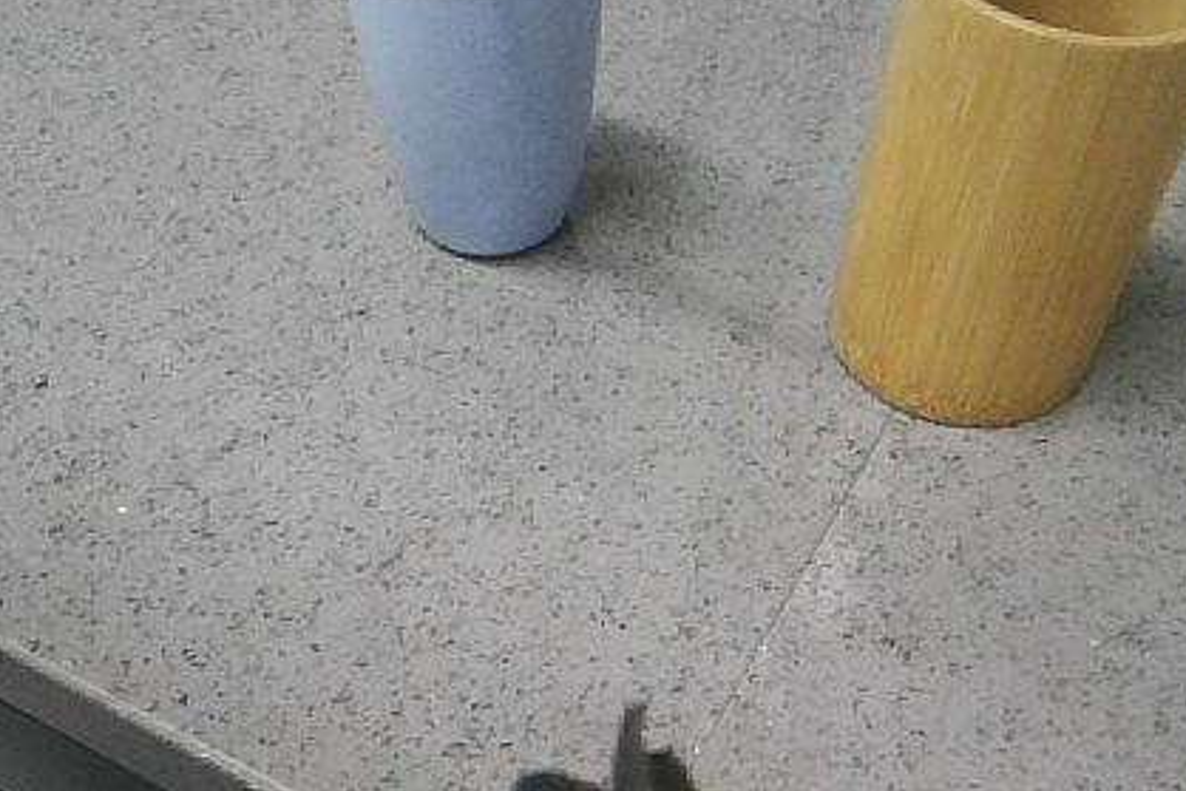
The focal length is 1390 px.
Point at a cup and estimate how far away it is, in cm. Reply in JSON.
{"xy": [478, 69], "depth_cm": 39.6}
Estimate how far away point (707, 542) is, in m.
0.391
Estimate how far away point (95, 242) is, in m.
0.471
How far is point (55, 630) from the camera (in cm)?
36.9
